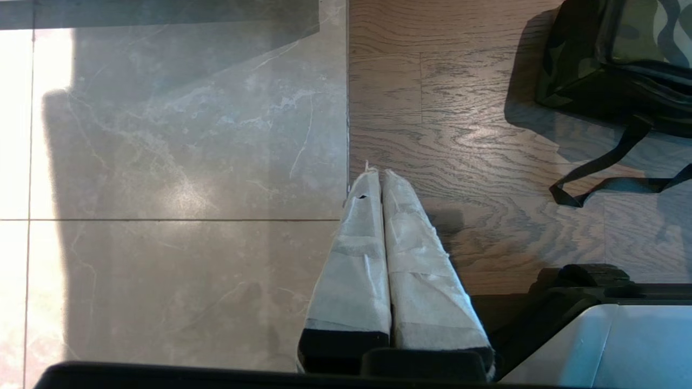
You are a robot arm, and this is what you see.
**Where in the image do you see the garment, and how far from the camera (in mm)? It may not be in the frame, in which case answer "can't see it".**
can't see it

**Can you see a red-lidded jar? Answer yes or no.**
no

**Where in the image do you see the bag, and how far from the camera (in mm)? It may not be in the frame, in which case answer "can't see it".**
611,59, 439 mm

